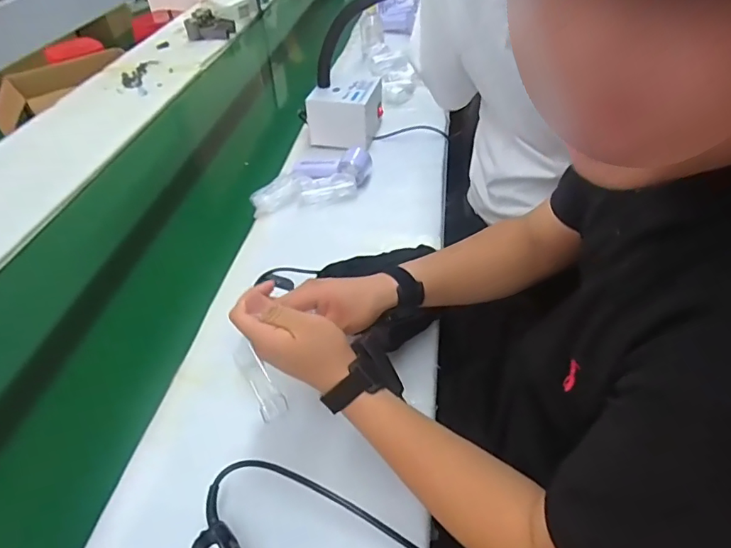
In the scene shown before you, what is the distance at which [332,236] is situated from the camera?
87.0 cm

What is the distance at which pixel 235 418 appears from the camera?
0.632 meters

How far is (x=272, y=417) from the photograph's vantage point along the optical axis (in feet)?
1.915

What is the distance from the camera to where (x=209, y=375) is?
651 millimetres

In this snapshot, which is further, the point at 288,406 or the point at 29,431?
the point at 29,431

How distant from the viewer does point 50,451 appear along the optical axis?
690 millimetres

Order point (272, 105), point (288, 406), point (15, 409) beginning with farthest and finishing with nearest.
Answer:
1. point (272, 105)
2. point (15, 409)
3. point (288, 406)

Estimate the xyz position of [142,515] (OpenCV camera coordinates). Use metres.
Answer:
(-0.242, 0.262, 0.539)

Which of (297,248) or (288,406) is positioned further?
(297,248)

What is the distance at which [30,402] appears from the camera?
0.681 meters

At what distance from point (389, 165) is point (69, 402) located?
27.72 inches

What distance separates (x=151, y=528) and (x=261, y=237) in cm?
48.1

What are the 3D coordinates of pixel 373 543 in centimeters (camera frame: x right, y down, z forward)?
(0.8, 26.3, 48.5)

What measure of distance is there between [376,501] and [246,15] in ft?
6.340

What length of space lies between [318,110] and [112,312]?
567 mm

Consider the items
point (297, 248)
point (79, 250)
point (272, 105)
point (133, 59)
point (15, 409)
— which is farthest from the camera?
point (272, 105)

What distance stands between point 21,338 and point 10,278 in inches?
6.27

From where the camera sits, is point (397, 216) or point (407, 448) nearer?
point (407, 448)

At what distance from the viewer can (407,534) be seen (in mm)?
490

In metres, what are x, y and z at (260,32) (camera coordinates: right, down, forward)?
(-0.427, -0.986, 2.028)

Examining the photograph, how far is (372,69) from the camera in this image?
1340 millimetres

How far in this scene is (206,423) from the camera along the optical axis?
619 mm

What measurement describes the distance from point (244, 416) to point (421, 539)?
0.270m
